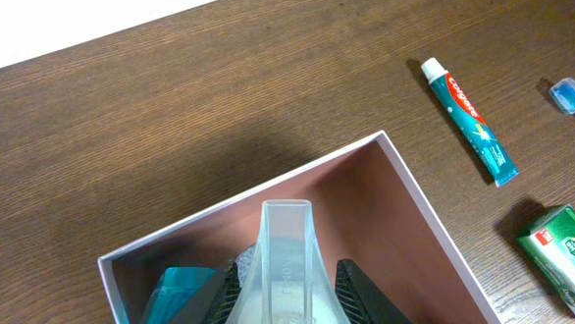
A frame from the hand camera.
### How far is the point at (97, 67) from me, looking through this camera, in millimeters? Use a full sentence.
The z-distance from the camera to the point at (97, 67) is 318 mm.

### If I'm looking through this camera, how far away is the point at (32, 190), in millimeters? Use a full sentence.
Measured from the camera, the point at (32, 190) is 273 mm away.

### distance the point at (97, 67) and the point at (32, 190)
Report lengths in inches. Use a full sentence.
The vector from the point at (97, 67) to the point at (32, 190) has a length of 5.2 in.

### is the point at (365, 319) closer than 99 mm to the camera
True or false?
True

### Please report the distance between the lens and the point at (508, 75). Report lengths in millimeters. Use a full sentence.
The point at (508, 75) appears at a camera distance of 362 mm.

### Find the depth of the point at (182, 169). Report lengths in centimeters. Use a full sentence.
Along the camera's viewing axis, the point at (182, 169) is 29.1 cm out.

